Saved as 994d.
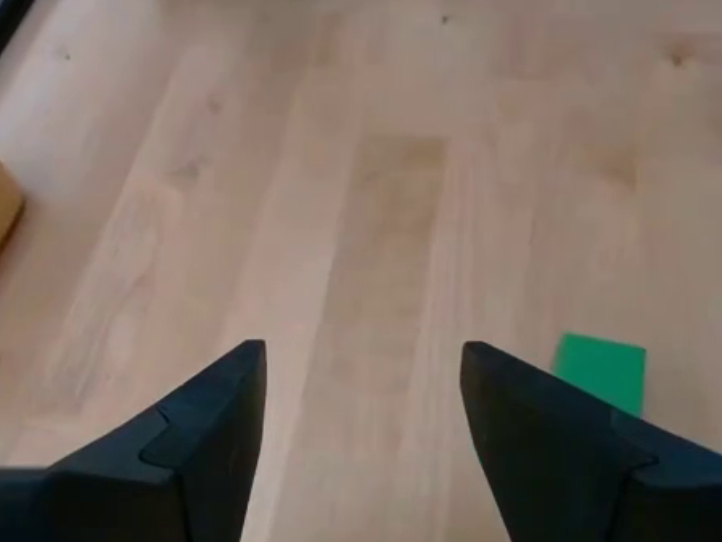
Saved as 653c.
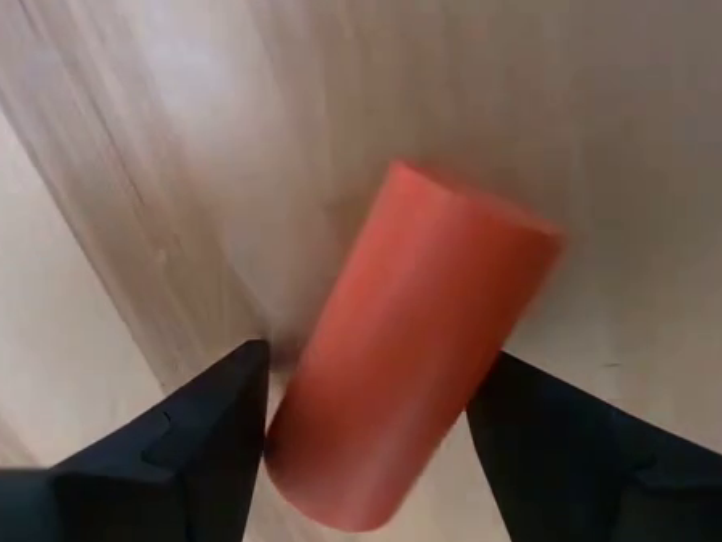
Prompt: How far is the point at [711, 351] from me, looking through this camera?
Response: 11.5 centimetres

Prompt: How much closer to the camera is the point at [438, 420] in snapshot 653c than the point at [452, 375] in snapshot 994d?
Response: 15.0 centimetres

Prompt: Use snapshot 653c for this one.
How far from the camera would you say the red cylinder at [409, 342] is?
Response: 7.7 centimetres

